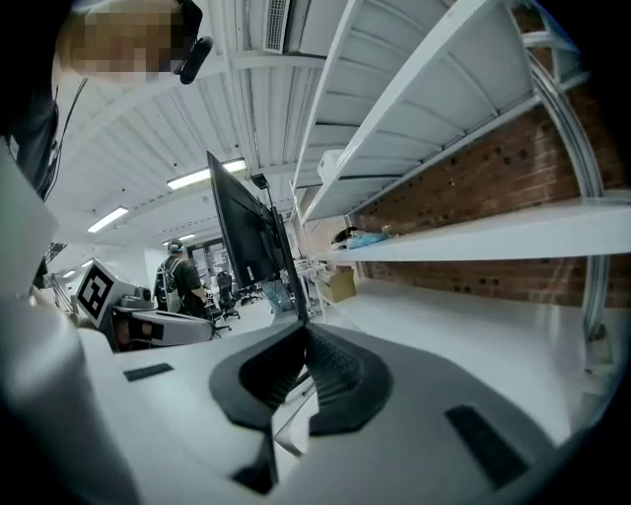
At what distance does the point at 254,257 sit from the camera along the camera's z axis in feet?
2.380

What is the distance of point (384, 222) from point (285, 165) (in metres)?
2.206

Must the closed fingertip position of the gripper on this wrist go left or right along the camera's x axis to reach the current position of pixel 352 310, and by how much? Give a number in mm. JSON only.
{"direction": "right", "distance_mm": 294}

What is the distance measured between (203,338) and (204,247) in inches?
218.31

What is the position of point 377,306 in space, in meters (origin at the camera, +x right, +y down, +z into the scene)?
(0.444, 0.365, 0.918)

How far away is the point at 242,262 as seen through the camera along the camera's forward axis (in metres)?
0.597

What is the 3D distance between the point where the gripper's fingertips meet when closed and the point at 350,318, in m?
0.916

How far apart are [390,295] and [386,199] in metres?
0.796

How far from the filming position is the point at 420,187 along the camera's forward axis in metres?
0.838

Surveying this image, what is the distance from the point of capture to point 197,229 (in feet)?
12.720

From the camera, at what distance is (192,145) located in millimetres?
1403

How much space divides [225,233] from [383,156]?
31.49 inches

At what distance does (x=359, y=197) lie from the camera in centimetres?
120.9

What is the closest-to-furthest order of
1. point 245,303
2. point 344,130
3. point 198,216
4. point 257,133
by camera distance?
point 344,130 → point 257,133 → point 198,216 → point 245,303

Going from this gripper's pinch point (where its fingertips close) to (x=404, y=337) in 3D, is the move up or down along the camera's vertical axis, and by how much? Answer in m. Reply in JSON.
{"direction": "down", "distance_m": 0.323}

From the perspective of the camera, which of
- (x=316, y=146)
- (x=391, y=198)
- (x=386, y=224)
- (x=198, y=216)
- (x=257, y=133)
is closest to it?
(x=316, y=146)

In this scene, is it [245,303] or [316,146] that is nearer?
[316,146]

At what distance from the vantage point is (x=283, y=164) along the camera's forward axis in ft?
8.405

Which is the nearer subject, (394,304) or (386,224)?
(394,304)

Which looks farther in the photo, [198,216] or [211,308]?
[198,216]

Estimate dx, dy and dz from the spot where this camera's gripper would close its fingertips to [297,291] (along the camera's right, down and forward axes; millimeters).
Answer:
(-99, 258, 1036)

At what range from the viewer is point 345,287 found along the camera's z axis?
46.95 inches

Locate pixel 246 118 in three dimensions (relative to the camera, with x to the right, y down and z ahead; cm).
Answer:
(-76.8, -160.4, 136.2)

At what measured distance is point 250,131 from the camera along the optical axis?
1582 mm

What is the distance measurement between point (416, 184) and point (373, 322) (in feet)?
3.105

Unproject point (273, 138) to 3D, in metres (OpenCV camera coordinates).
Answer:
(-0.543, -1.655, 1.842)

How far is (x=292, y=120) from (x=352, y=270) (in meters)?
2.020
